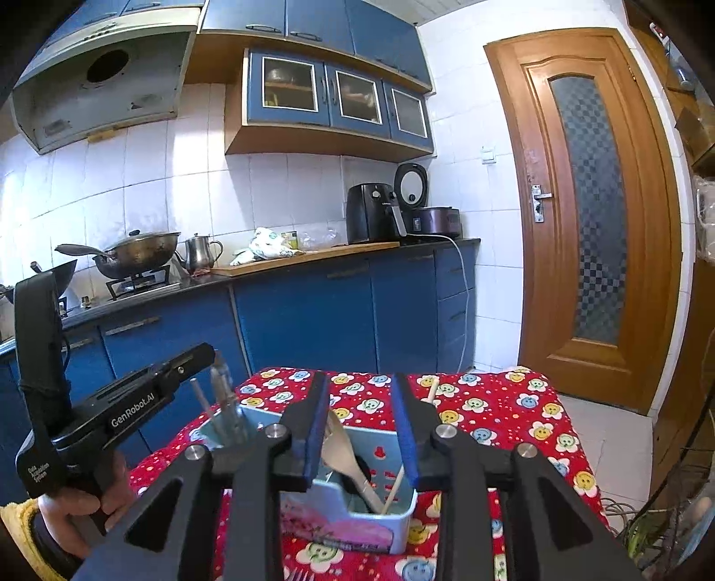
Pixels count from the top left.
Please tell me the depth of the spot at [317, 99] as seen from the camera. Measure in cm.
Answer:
approximately 88.5 centimeters
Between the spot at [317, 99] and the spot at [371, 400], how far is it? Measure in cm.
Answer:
approximately 113.7 centimeters
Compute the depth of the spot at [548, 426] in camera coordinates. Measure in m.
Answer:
approximately 0.283 meters
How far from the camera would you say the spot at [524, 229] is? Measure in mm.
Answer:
approximately 1106 millimeters
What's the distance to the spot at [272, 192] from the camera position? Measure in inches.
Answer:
approximately 45.7 inches
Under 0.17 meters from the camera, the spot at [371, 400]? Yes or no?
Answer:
no
